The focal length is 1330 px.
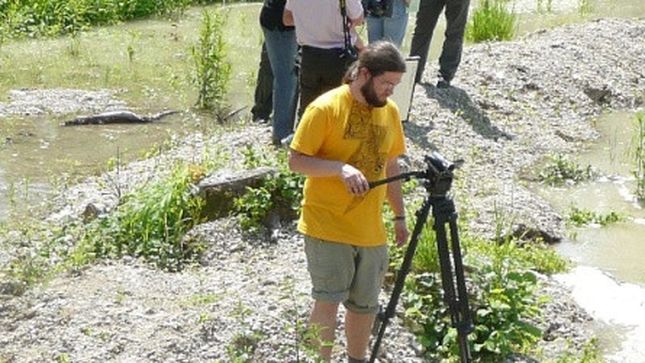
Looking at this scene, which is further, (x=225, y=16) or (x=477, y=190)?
(x=225, y=16)

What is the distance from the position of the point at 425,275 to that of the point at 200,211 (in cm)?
180

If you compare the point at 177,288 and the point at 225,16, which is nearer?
the point at 177,288

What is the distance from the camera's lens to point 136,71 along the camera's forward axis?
1417 cm

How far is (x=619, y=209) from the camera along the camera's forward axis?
1078 cm

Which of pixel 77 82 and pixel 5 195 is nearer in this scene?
pixel 5 195

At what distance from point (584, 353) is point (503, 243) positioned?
1.45 meters

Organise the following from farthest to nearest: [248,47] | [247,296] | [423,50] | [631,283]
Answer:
[248,47] > [423,50] > [631,283] > [247,296]

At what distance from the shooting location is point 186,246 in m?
8.70

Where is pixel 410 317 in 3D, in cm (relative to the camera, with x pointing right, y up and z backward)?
(51, -78, -762)

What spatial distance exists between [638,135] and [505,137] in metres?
1.35

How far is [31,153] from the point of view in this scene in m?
11.4

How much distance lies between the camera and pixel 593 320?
8.51 meters

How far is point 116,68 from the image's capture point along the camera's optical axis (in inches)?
560

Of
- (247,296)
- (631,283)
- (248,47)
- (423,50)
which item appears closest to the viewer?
(247,296)

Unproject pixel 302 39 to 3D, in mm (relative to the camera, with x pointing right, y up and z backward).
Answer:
(-137, 965, -9072)

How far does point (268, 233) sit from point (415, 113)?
335cm

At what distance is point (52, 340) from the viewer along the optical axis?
737cm

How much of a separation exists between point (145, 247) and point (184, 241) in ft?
0.83

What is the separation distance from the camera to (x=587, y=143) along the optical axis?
12.5 metres

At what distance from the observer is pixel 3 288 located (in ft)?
26.4

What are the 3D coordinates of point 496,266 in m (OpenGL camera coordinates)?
(1.04, -0.51, -7.91)

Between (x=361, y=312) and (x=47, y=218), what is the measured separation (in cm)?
404
